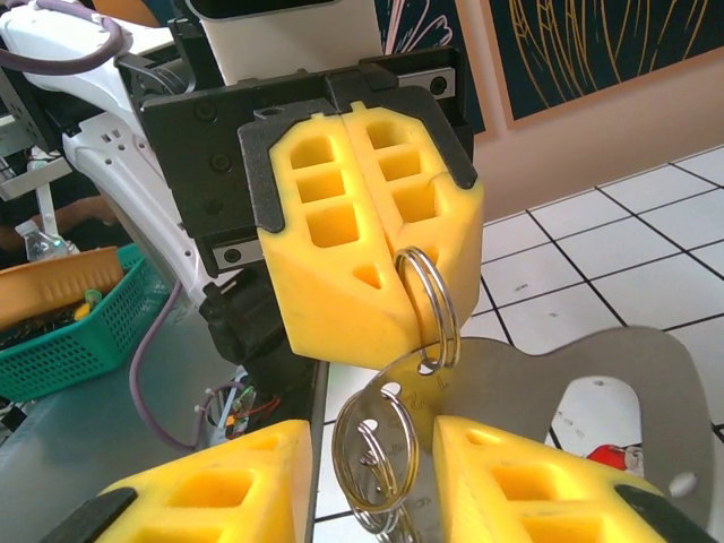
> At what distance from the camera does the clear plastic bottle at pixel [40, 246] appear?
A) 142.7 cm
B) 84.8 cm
B
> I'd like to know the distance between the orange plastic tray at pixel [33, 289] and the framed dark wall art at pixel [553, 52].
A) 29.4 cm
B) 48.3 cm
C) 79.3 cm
C
